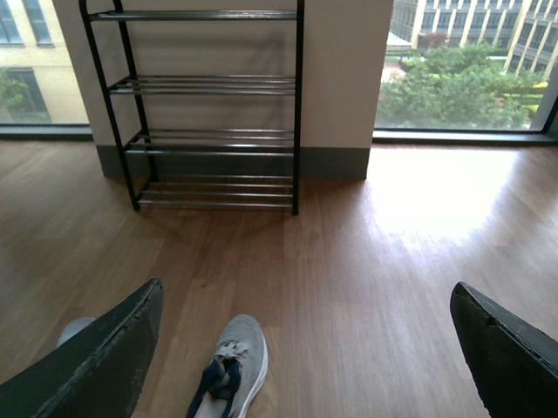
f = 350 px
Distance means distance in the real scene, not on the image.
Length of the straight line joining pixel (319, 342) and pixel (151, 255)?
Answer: The distance of pixel (319, 342) from pixel (151, 255) is about 47.2 centimeters.
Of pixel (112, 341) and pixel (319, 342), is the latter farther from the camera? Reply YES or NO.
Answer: YES.
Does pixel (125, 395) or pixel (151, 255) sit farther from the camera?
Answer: Seen from the camera, of pixel (125, 395) and pixel (151, 255) the further one is pixel (151, 255).
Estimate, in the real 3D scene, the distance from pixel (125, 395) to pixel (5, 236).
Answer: The segment joining pixel (125, 395) and pixel (5, 236) has a length of 112.5 centimeters.
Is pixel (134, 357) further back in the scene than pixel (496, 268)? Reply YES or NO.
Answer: NO.
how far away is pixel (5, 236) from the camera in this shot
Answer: Pixel (5, 236) appears at a camera distance of 94.6 centimeters.
